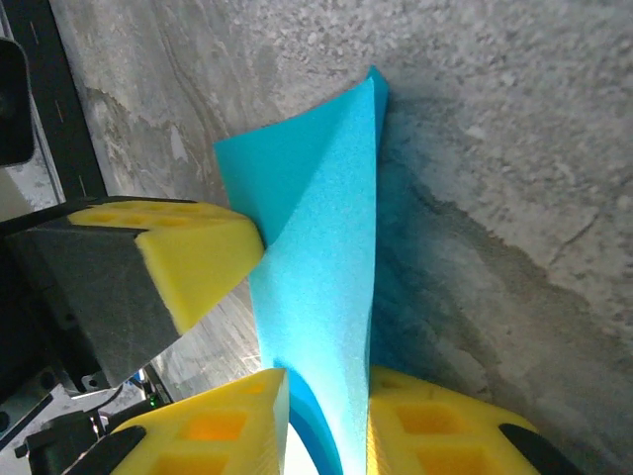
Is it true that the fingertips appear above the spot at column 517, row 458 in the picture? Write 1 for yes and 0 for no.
1
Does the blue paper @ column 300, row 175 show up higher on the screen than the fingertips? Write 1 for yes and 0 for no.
1
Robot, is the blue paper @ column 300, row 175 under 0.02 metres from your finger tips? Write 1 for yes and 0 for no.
0
